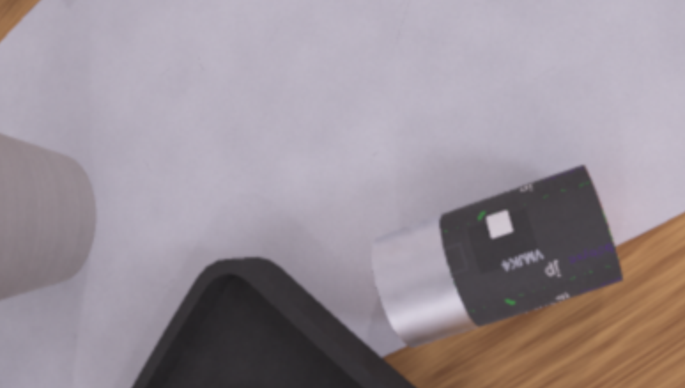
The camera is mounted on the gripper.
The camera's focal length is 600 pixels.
What's the depth to the tray at pixel x=262, y=356 in inches? Round it.
About 8 inches.
What's the depth to the surface at x=239, y=192 in inches? Round it.
About 8 inches.
What's the depth to the battery at pixel x=496, y=259 in inches? Round it.
About 6 inches.
What's the depth to the surface at x=597, y=234 in inches? Round it.
About 5 inches.
What's the depth to the surface at x=407, y=137 in inches? Round it.
About 7 inches.
What's the depth to the surface at x=110, y=300 in inches? Round it.
About 9 inches.
Please tell me the depth of the surface at x=174, y=254 as seen from the camera. In inches, please. Round it.
About 9 inches.
Find the distance between the surface at x=117, y=186 and the camera. In inches, please. Round it.
About 9 inches.
